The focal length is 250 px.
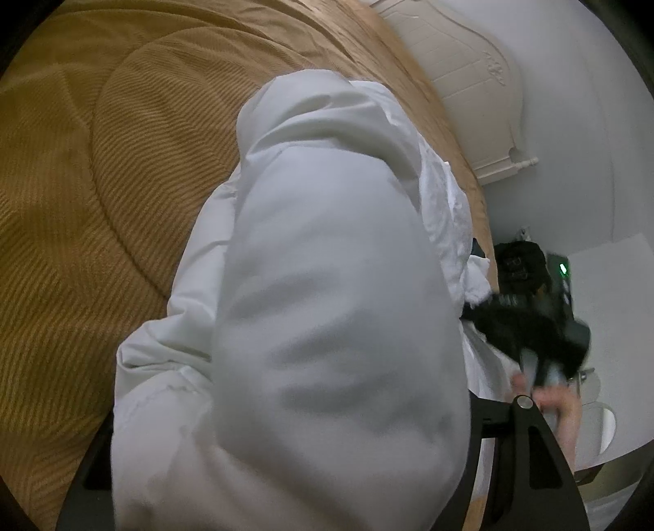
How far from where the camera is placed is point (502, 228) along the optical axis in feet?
5.403

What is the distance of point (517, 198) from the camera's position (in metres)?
1.402

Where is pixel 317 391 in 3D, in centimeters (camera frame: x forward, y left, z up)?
(5.2, 0.1, -2.6)

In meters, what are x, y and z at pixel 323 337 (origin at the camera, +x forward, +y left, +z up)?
(0.055, 0.000, -0.014)

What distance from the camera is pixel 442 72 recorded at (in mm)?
959

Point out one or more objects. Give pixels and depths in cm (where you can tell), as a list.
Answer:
- white headboard (470, 82): 93.3 cm
- mustard bedspread (82, 204)
- white jacket (327, 306)

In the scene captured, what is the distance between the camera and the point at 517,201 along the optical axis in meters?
1.418

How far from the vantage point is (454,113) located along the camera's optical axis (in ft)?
3.741

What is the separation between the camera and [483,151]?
4.153 ft

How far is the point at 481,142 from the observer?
1224 mm

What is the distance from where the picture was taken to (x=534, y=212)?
140.1 centimetres
